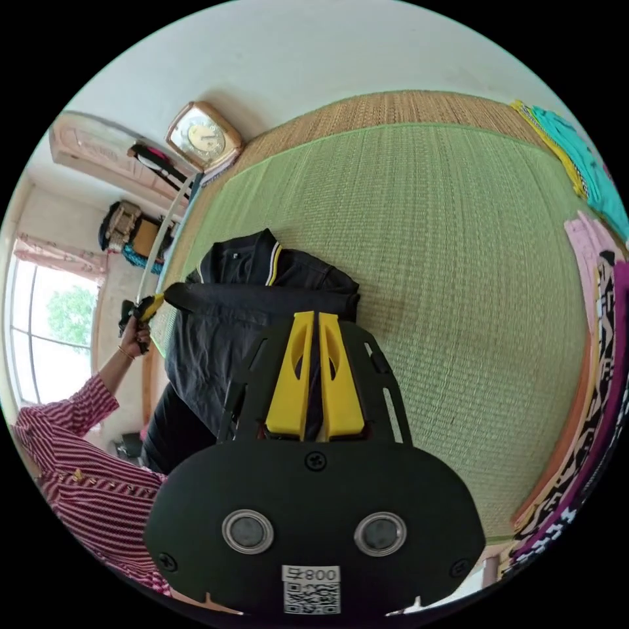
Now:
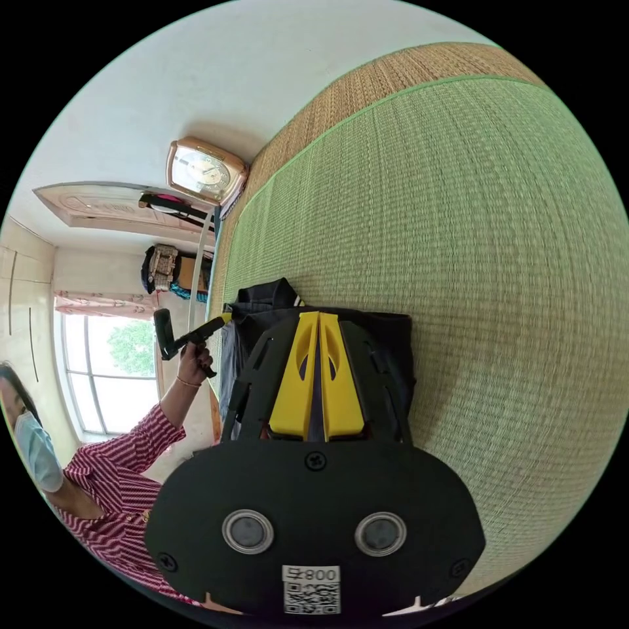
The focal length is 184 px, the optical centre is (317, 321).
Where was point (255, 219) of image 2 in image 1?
[243, 190]
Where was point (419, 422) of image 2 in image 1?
[360, 320]
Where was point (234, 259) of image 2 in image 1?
[209, 221]
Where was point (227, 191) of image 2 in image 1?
[215, 161]
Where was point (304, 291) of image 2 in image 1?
[281, 243]
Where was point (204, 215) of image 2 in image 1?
[183, 179]
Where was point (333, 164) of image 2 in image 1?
[324, 163]
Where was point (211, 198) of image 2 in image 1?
[198, 163]
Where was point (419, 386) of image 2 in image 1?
[360, 295]
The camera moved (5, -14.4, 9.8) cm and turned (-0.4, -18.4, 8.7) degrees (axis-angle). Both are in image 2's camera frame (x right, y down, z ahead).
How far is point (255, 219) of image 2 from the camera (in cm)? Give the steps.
Match in image 1: (243, 190)
Lens distortion: too large to triangulate
Depth by eye ≈ 61.3 cm
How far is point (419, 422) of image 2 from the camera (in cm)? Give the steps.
Match in image 1: (360, 320)
Lens distortion: too large to triangulate
Depth by eye ≈ 18.0 cm
